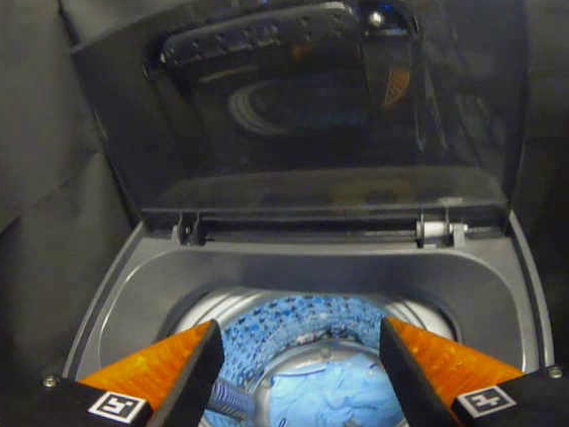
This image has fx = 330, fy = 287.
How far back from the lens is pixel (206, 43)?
20.2cm
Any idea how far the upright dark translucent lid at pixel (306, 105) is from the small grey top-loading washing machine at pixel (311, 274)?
16.2cm
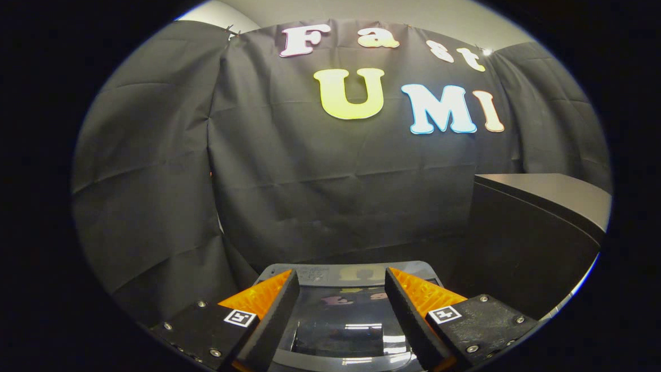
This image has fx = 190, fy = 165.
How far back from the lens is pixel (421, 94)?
71.9cm
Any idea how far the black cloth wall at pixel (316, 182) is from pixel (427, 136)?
55.1cm
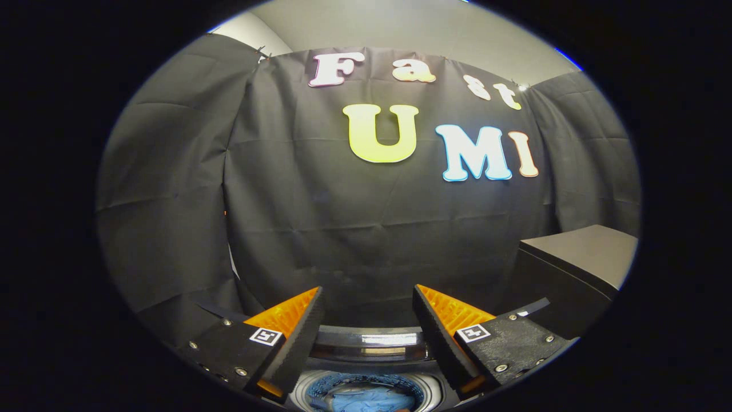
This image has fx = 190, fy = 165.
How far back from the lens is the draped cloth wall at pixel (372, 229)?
71.5cm
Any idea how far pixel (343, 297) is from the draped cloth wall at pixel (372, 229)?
34.7cm
